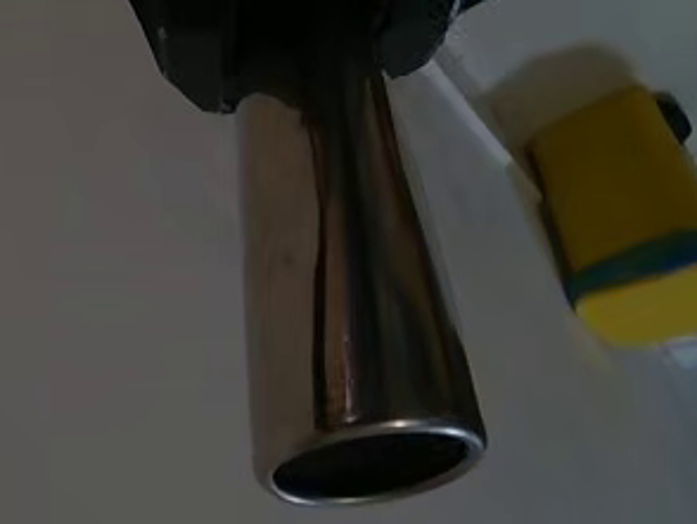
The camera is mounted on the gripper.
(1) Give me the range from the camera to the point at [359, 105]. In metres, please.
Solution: About 0.083 metres from the camera.
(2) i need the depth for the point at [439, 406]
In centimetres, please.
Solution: That's 7.7 centimetres.
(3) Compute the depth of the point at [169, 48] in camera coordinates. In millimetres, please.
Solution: Roughly 84 millimetres.
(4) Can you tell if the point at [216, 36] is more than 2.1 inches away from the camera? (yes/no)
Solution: yes
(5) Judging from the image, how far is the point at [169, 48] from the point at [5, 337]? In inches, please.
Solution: Straight line: 11.0 inches.
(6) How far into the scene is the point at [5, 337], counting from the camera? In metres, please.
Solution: About 0.336 metres from the camera.
